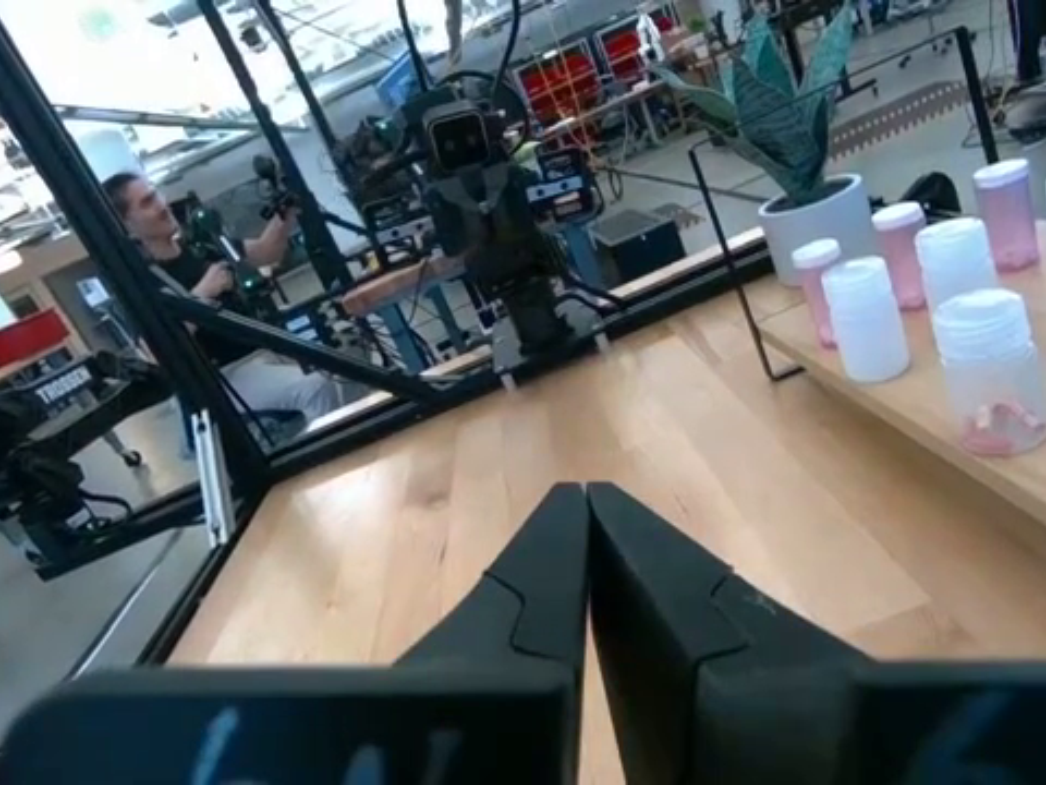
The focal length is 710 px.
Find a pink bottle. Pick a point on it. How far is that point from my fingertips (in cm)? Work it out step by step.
Where the fingertips would meet: pixel (596, 504), depth ≈ 10.9 cm
Pink bottle: pixel (1003, 177), depth ≈ 40.8 cm
Ahead = object depth − fingertip depth = 40.8 − 10.9 = 29.9 cm
Right of the fingertips ≈ 26.7 cm
Down from the fingertips ≈ -13.9 cm
Total distance = √(ahead² + right² + down²) = √(29.9² + 26.7² + (-13.9)²) = 42.4 cm
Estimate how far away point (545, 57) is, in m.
4.25
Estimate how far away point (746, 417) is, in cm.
49.6
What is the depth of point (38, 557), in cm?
83.2
